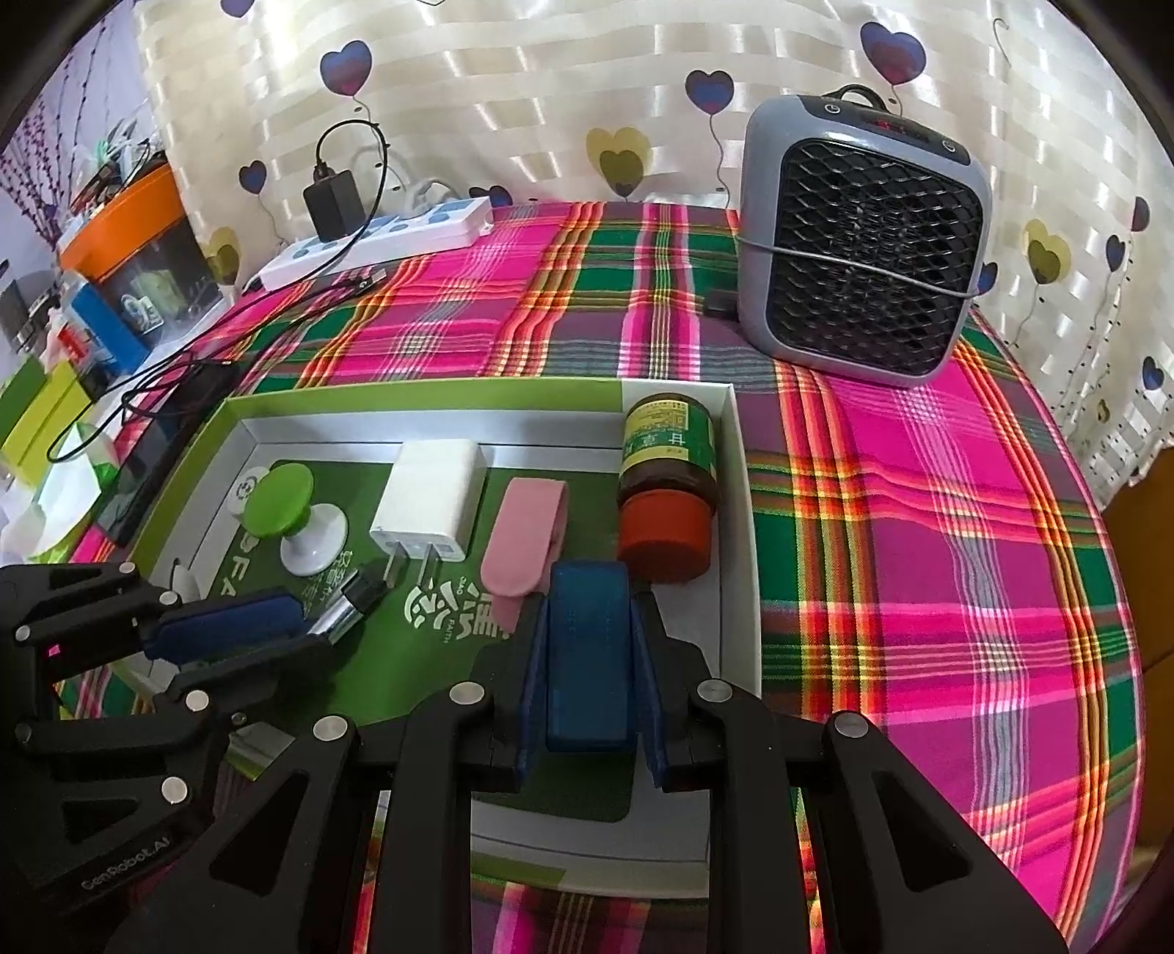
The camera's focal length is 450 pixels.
If my eyes are on the grey fan heater and I'm where the camera is, should I glance left or right to spot the white charger?
Left

If you scatter-plot the objects' pixel coordinates on matplotlib's default y-up axes without inverting them, which of the white charger or the grey fan heater is plotted higher?
The white charger

If paint floods the photo upward from the bottom, does the white charger stay clear of it longer than the black adapter?
No

If someone pokes the left side of the grey fan heater from the camera's perspective, does it slide closer or farther with respect to the pink clip?
Farther

Suppose the frame gets spun around a half turn. Would the black adapter then be to the left or right of the pink clip?
Right

Suppose both were swapped for identical balls at the same spots. Which ball would appear tinier, the black adapter or the pink clip?
The black adapter

